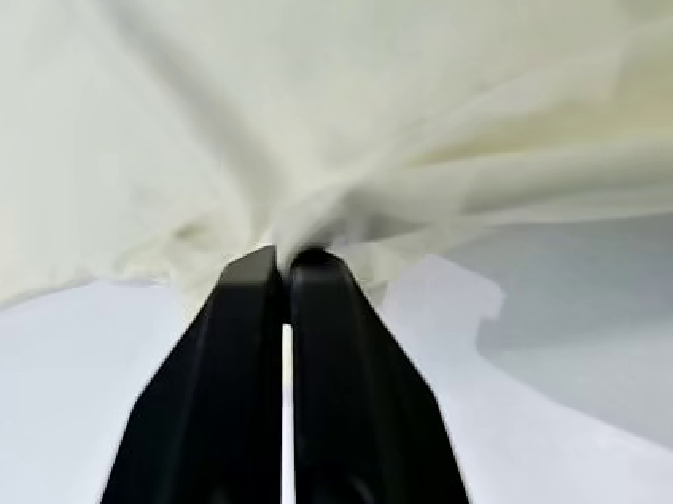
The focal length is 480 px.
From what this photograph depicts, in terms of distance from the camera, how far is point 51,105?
24.3 cm

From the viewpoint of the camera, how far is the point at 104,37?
21.6 centimetres

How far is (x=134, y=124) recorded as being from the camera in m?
0.204

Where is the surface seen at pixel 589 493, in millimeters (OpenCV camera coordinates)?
(63, 60, 122)

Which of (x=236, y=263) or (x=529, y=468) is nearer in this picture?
(x=236, y=263)

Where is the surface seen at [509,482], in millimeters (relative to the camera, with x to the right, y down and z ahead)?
(46, 62, 131)

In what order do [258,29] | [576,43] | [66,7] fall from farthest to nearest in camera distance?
[66,7], [258,29], [576,43]

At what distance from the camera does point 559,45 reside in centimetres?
12.5

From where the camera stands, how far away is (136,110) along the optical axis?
203 mm

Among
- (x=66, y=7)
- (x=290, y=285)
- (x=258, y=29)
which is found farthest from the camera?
(x=66, y=7)

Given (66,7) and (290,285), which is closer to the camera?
(290,285)

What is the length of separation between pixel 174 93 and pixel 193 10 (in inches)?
1.33

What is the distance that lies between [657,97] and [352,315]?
0.317 ft

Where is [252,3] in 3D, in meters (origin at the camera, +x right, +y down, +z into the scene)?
(-0.031, -0.090, 0.173)

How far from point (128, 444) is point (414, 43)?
0.126 m

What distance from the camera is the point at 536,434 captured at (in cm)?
12.8

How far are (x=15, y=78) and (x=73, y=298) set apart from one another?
5.14 inches

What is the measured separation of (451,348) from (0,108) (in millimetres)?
283

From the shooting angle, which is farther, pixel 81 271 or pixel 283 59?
pixel 81 271

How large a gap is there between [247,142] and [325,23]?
0.047 m

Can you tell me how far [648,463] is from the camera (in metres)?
0.117

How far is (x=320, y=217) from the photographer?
108 mm

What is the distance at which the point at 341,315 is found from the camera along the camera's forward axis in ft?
0.232
